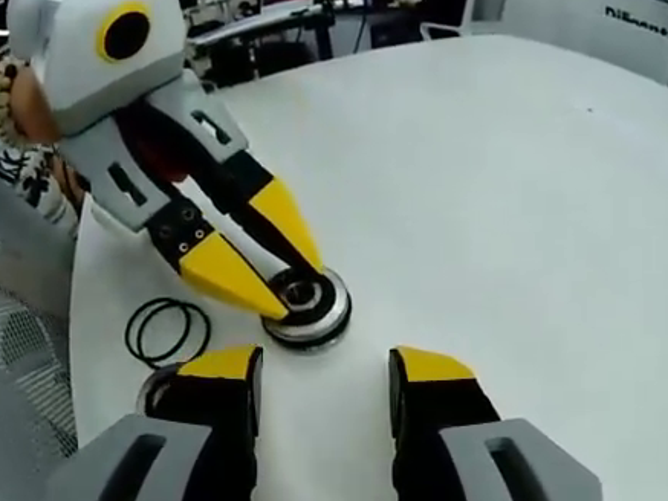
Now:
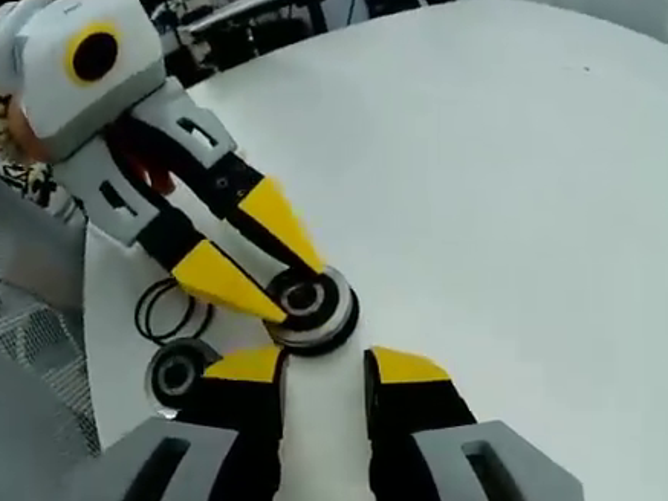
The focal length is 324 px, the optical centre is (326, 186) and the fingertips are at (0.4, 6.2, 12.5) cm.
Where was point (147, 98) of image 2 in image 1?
[164, 87]
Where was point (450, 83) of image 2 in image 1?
[457, 116]
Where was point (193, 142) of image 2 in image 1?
[206, 136]
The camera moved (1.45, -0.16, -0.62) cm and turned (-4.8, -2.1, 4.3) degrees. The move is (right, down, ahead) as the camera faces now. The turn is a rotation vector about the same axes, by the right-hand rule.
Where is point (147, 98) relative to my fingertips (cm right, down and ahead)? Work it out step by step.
Same point in image 1: (164, 87)
Lens distortion: too large to triangulate
Estimated depth: about 13.8 cm
Right of the camera: about -8.8 cm
Down from the camera: about -4.3 cm
Offset = (right, down, depth) - fingertips = (-8.8, -4.3, 13.8) - (0.4, 6.2, 12.5) = (-9.2, -10.5, 1.3) cm
Between the fingers? no
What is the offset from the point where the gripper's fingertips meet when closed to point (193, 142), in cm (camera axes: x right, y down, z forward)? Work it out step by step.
Same point in image 1: (206, 136)
Lens distortion: too large to triangulate
Estimated depth: about 14.0 cm
Right of the camera: about -6.2 cm
Down from the camera: about -2.0 cm
Offset = (right, down, depth) - fingertips = (-6.2, -2.0, 14.0) - (0.4, 6.2, 12.5) = (-6.6, -8.2, 1.5) cm
Between the fingers? no
